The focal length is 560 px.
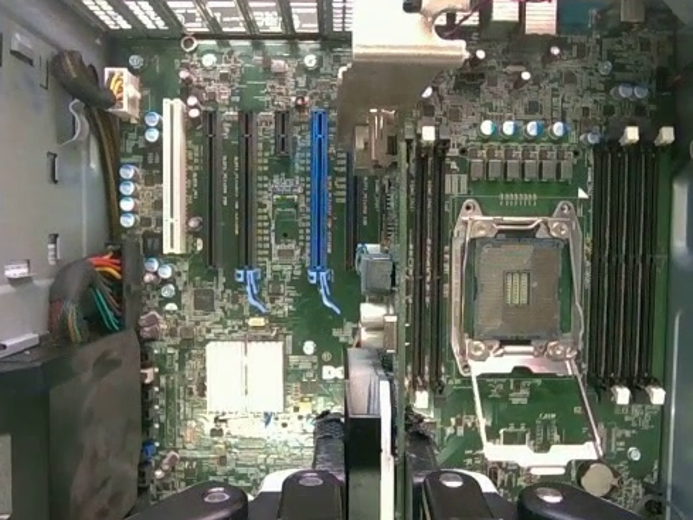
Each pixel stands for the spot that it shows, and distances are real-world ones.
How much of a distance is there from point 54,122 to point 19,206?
5.1cm

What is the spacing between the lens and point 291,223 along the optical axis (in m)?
0.323

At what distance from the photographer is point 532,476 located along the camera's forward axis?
33.3 centimetres

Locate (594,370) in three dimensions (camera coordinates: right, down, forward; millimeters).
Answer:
(146, 65, 327)

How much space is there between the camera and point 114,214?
31.6 cm

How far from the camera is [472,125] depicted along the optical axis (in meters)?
0.323

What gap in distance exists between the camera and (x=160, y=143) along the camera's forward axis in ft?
1.044

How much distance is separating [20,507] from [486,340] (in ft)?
0.791

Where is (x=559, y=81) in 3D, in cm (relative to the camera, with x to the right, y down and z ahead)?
(12.3, -10.4, 32.4)

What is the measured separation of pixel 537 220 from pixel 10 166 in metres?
0.268

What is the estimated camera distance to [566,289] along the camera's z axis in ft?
1.071

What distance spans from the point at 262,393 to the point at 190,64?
0.194m

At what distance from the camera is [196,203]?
0.321 m

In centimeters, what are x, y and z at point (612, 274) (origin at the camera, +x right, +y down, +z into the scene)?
(15.6, 0.8, 32.7)

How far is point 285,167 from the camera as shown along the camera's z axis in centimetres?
32.2

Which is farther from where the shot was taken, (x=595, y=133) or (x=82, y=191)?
(x=595, y=133)

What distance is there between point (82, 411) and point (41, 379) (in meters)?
0.035

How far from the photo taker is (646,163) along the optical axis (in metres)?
0.323

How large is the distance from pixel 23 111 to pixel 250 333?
161mm

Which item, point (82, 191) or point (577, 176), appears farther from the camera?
point (577, 176)
